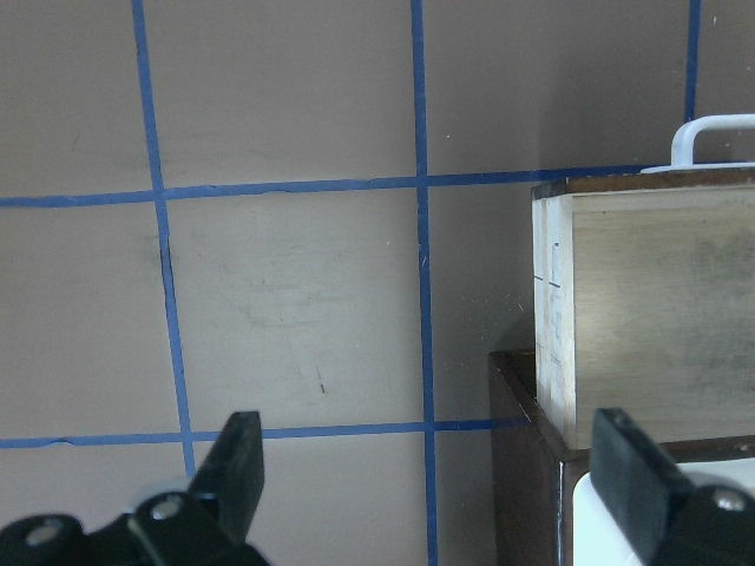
[request] Must the jaws be moved left so they line up with the drawer near 637,307?
[reply] No
[request] From the tips of the fingers, how far forward along the approach axis is the drawer near 637,307? A rough figure will do.
[reply] ~23 centimetres
